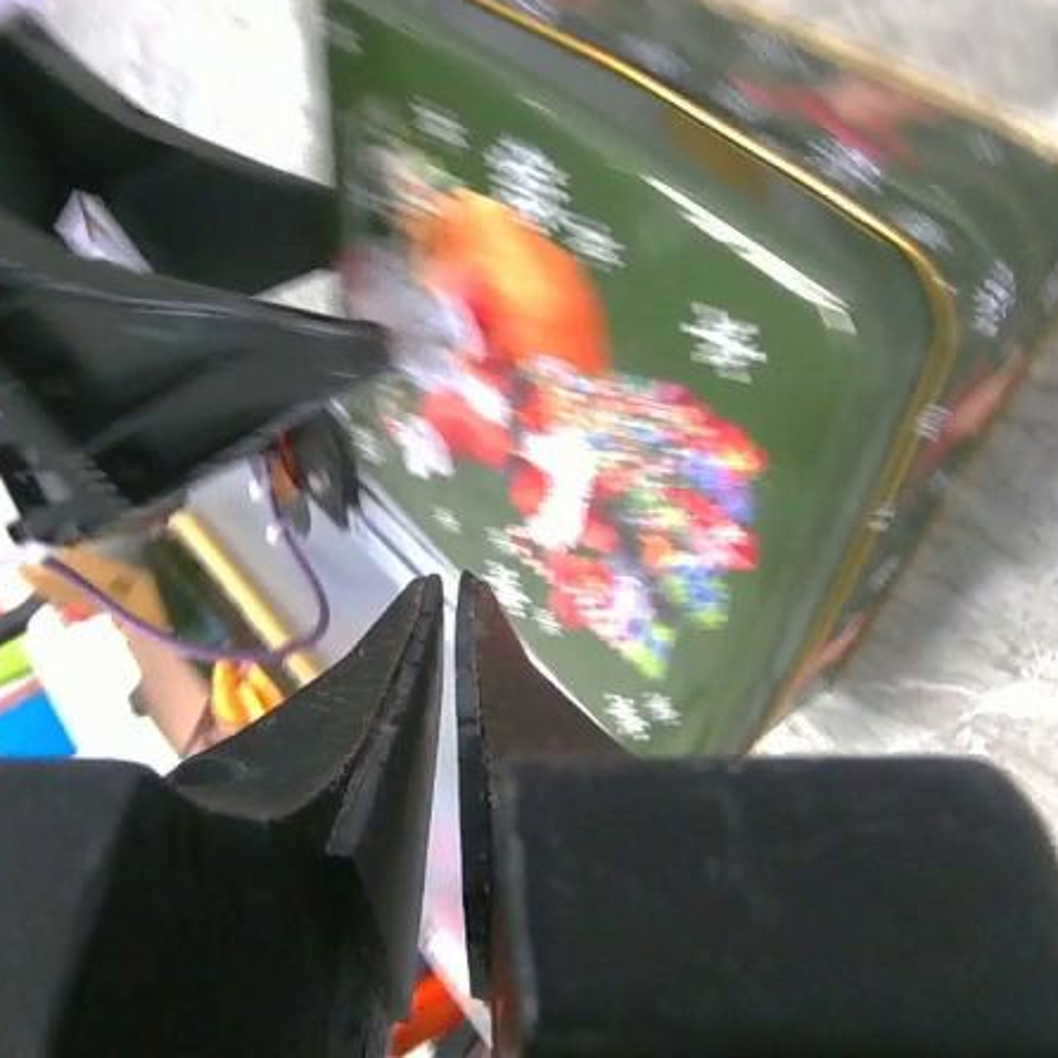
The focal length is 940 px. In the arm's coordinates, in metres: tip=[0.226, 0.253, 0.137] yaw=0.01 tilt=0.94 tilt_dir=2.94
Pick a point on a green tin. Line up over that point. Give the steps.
Green tin: at (712, 276)
Going straight down, the gripper lands at: (699, 462)
Error right in the image ~ -0.003 m
Error up in the image ~ 0.039 m
Image right, in the arm's axes = (cos(yaw), sin(yaw)) = (cos(0.01), sin(0.01)) = (1.000, 0.010)
Image up, in the arm's axes = (-sin(yaw), cos(yaw)) = (-0.010, 1.000)
Move = error right * image right + error up * image up = -0.003 * (1.000, 0.010) + 0.039 * (-0.010, 1.000) = (-0.003, 0.039) m
New position = tip + move = (0.226, 0.253) + (-0.003, 0.039) = (0.223, 0.292) m
Distance to move = sqrt((-0.003)**2 + 0.039**2) = 0.039 m
Lined up already (within 0.02 m)? 0.039 >= 0.02, so no
